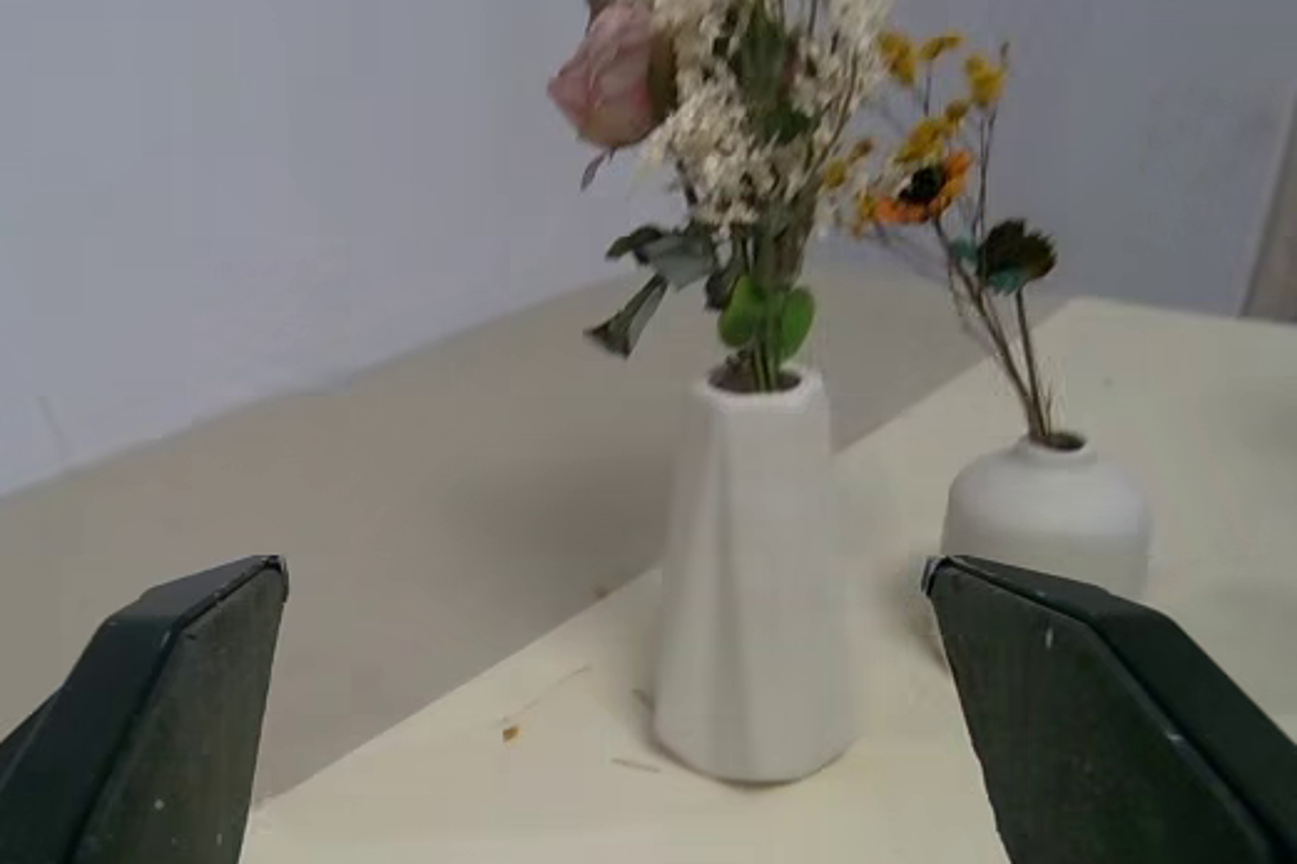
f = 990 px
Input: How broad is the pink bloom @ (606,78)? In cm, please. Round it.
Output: 4
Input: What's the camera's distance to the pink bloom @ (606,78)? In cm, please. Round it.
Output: 30
